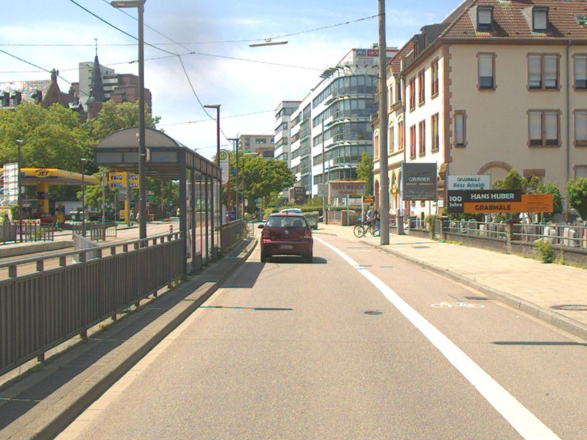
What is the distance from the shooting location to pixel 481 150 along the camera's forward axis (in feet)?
159

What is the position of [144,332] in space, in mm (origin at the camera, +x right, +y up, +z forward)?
(-1820, -1309, 9871)

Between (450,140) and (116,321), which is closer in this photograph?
(116,321)

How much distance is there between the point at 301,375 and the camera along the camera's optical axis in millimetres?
7763

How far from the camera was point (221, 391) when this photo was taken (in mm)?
6985

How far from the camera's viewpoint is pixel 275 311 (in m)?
12.7

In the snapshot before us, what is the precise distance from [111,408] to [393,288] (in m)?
10.7

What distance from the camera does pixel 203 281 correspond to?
16.7 m

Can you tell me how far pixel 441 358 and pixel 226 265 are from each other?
13369 millimetres

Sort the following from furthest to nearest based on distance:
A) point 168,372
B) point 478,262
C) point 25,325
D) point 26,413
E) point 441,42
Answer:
point 441,42
point 478,262
point 168,372
point 25,325
point 26,413

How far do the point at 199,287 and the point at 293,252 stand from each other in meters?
8.30

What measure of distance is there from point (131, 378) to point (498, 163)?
1720 inches

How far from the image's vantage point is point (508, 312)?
41.3ft

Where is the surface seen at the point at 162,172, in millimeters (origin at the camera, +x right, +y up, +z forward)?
(-3102, 1085, 19107)

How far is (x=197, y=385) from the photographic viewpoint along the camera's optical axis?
23.7ft

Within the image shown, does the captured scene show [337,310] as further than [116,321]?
Yes

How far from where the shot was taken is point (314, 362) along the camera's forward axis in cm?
844

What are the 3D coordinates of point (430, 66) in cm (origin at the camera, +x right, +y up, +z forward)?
(894, 954, 5175)

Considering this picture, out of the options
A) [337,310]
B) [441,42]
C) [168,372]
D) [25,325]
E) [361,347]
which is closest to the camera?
[25,325]

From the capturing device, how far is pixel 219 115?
26011mm

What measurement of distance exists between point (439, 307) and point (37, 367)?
748cm

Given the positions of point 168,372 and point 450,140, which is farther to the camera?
point 450,140

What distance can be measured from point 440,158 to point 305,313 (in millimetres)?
38587
